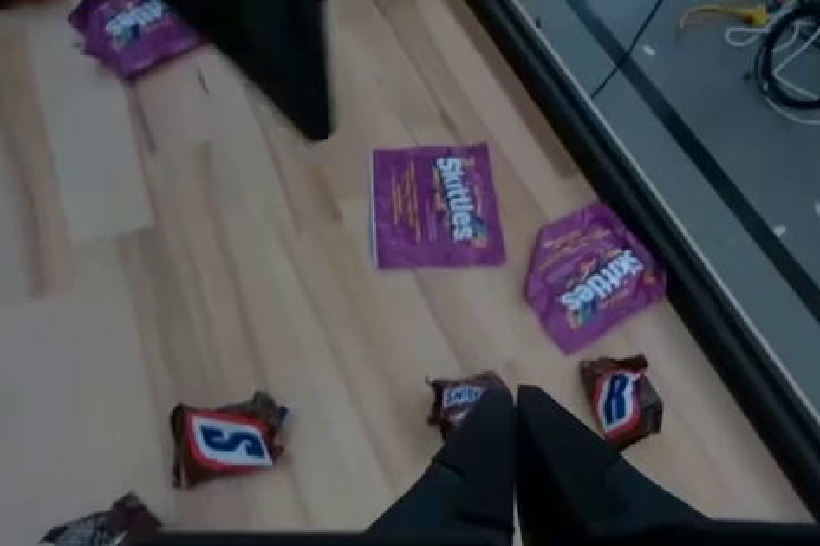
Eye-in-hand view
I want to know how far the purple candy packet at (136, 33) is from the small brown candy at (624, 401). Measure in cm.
36.7 centimeters

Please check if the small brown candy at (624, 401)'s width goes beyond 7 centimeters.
no

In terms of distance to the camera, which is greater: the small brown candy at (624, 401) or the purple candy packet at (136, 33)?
the purple candy packet

